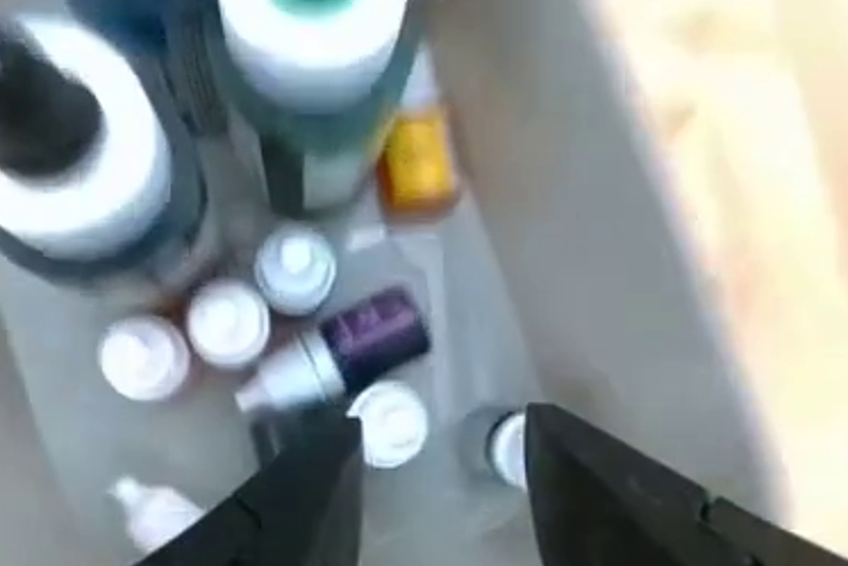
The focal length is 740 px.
The Euclidean distance from the gripper fingertips to the white cap near (387, 408) is 60 mm.
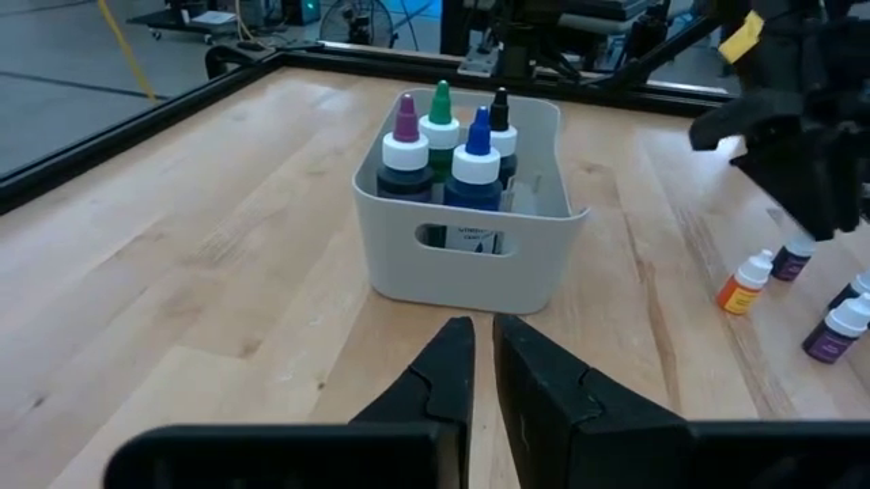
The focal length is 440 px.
The Euclidean distance from the gripper fingertips to the small orange-tipped bottle is 266 mm.
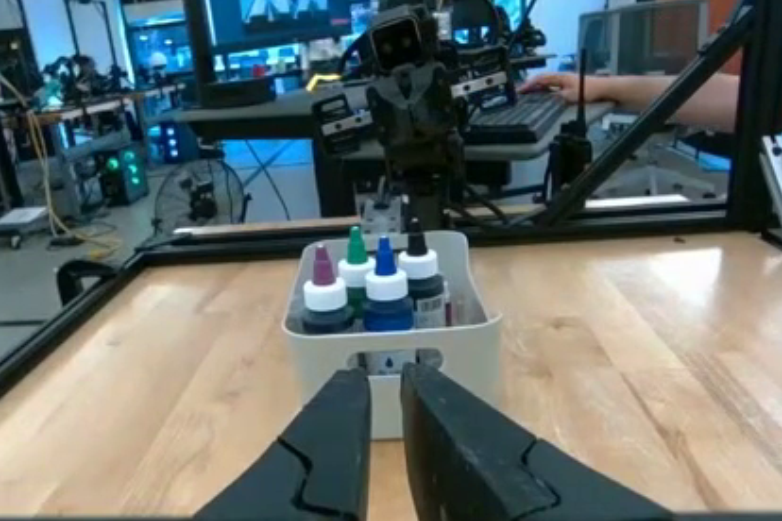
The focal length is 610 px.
The Euclidean distance from the gripper fingertips to the small bottle near (327, 318) is 279 mm.
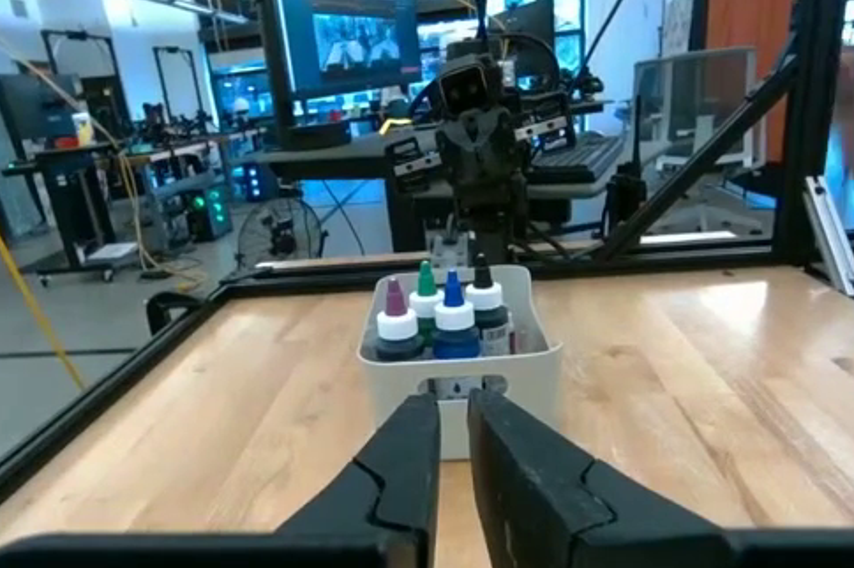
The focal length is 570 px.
The Euclidean distance from the gripper fingertips to the small bottle near (399, 346) is 276 mm.
